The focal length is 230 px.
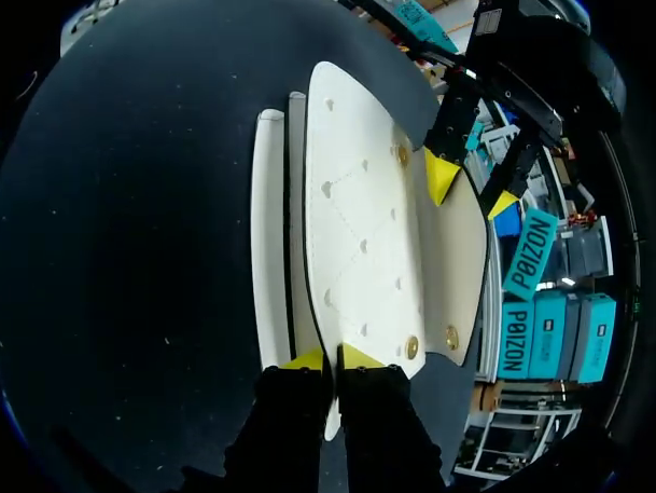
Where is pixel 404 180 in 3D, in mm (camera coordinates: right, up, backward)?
(59, 51, -165)

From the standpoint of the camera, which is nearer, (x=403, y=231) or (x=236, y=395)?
(x=236, y=395)

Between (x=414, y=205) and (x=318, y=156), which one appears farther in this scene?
(x=414, y=205)

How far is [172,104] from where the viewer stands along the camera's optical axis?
0.334 ft

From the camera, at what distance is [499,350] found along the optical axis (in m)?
0.69

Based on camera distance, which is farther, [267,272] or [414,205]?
[414,205]

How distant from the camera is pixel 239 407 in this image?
103 millimetres

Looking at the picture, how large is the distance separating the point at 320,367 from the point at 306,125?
10.6 cm

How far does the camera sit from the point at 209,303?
108 mm

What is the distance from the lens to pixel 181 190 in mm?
106

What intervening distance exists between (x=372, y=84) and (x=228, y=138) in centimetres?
24.1

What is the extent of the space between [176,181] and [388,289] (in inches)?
5.70

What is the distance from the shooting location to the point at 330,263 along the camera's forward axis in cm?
10.3

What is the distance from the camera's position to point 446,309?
0.511 feet

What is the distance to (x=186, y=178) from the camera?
0.11 metres

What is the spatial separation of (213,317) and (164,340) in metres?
0.03

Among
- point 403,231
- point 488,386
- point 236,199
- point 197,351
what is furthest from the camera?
point 488,386

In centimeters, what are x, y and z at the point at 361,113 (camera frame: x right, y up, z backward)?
(2.0, 8.4, -12.6)

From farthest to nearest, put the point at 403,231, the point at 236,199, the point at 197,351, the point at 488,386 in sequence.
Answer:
the point at 488,386 → the point at 403,231 → the point at 236,199 → the point at 197,351

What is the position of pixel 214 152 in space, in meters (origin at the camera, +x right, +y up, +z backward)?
(-0.070, 0.059, -0.121)

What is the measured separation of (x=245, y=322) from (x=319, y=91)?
0.13 meters

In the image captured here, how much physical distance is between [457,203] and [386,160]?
0.195 ft

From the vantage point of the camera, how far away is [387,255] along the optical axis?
0.14 metres
